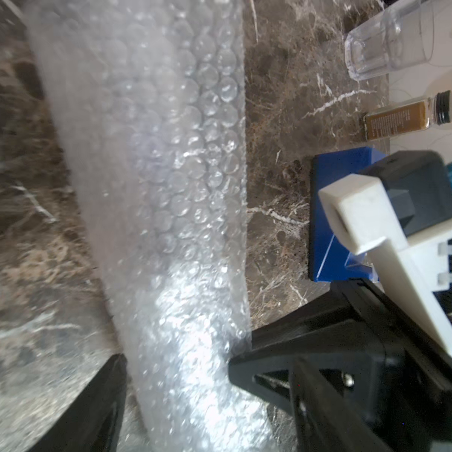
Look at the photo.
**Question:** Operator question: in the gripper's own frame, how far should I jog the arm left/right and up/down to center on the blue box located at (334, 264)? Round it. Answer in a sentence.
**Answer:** Go 15 centimetres right and 9 centimetres down.

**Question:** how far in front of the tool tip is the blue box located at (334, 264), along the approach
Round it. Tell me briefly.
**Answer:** Still 19 centimetres.

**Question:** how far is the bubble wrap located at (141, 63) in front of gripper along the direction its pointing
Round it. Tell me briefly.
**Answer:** 6 centimetres from the fingertips.

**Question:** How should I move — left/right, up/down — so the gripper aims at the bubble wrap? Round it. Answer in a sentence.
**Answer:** That's 3 centimetres left and 10 centimetres up.

